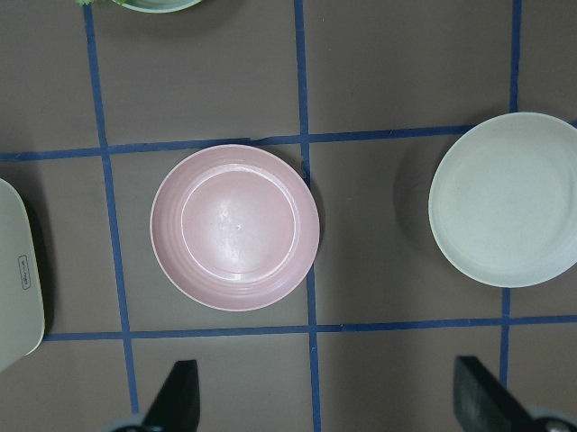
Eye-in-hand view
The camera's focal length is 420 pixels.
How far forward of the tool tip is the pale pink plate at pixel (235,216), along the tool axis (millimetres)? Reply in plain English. Projected onto the approach axis, the distance from the fingertips to the pale pink plate at pixel (235,216) comes to 360 mm.
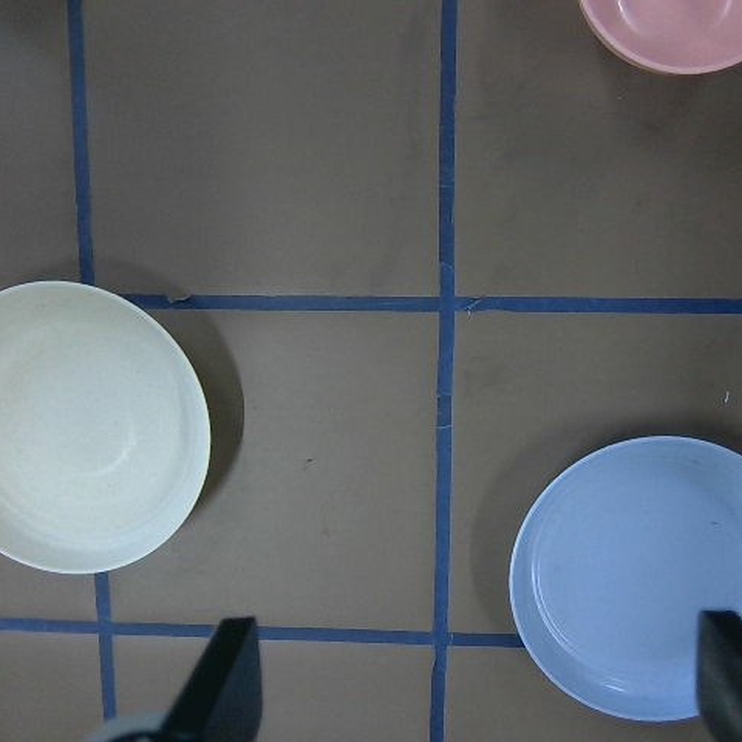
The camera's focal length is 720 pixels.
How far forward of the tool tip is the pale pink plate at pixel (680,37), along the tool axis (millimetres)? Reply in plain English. Projected onto the approach axis, the distance from the fingertips to the pale pink plate at pixel (680,37) comes to 315 mm.
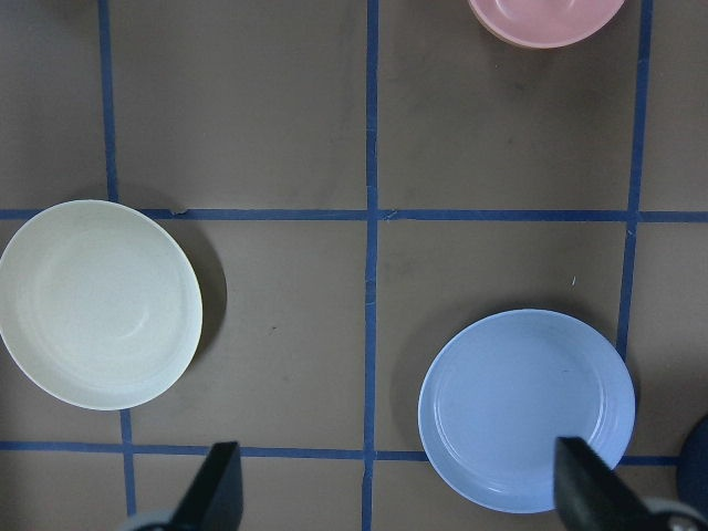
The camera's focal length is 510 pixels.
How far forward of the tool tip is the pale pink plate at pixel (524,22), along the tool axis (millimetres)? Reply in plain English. Projected onto the approach axis, the distance from the fingertips to the pale pink plate at pixel (524,22) comes to 312 mm.
